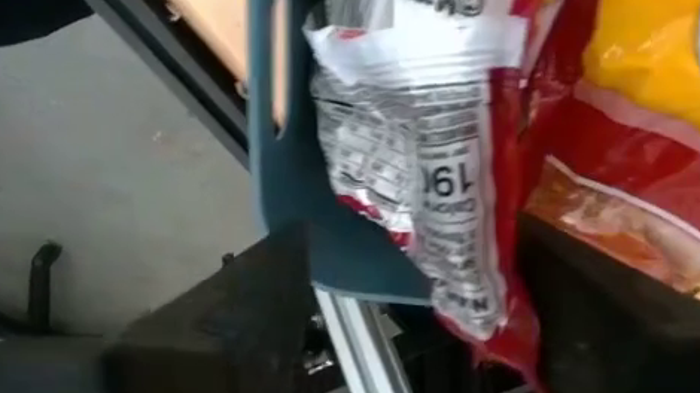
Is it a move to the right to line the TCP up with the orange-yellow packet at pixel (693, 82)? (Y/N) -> Y
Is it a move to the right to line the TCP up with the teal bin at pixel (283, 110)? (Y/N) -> N
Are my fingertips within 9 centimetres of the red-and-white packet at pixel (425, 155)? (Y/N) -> Y
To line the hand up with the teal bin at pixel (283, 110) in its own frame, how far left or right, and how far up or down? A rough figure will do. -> The gripper should go 3 centimetres to the left and 2 centimetres up.
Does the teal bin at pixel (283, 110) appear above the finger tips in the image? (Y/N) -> Y.
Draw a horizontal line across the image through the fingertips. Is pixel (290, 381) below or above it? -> Pixel (290, 381) appears below the fingertips in the image.
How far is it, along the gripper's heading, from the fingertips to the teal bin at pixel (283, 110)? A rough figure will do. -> Close to 3 centimetres.
